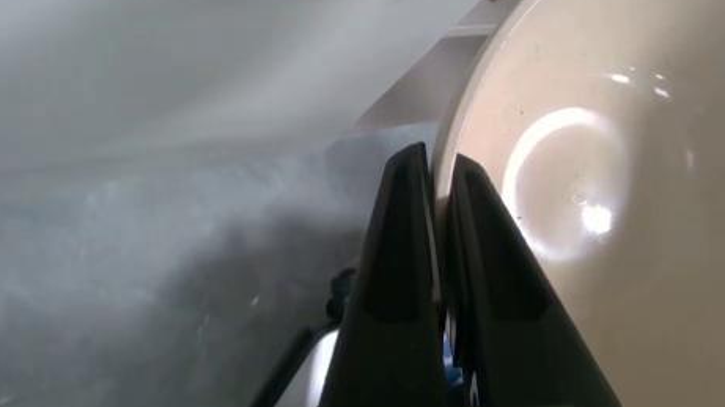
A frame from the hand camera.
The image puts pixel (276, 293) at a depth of 755mm.
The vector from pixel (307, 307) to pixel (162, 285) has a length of 200mm.
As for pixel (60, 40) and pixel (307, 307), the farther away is pixel (307, 307).
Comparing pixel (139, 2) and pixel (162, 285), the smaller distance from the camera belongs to pixel (139, 2).
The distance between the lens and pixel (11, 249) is 653mm.
